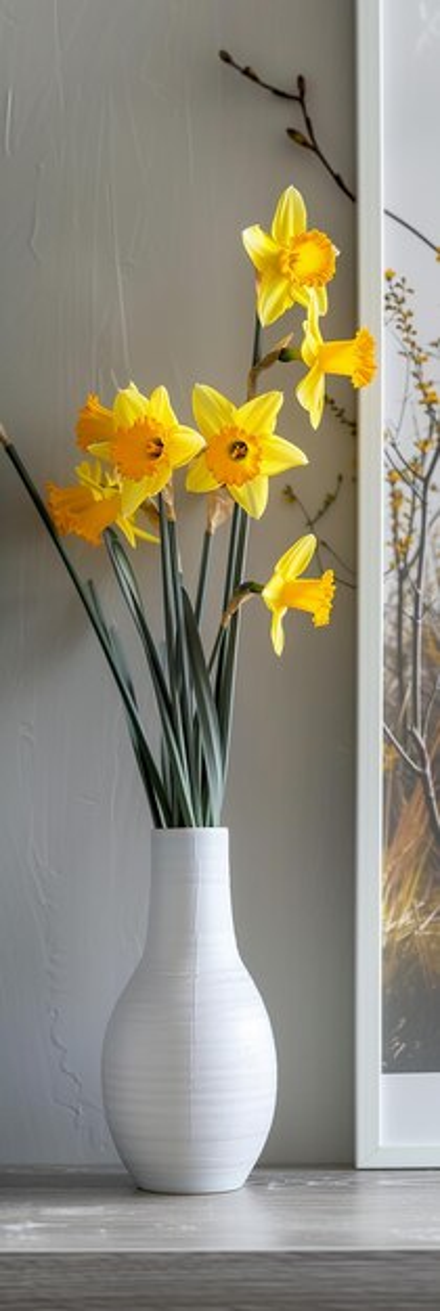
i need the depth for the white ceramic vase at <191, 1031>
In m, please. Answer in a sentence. Its depth is about 1.91m.
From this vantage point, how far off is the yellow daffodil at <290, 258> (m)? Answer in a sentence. I'd say 1.95m.
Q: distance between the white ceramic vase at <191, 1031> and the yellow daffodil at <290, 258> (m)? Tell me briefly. Looks like 0.54m.
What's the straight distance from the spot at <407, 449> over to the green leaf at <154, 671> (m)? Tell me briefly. Looks like 0.27m.
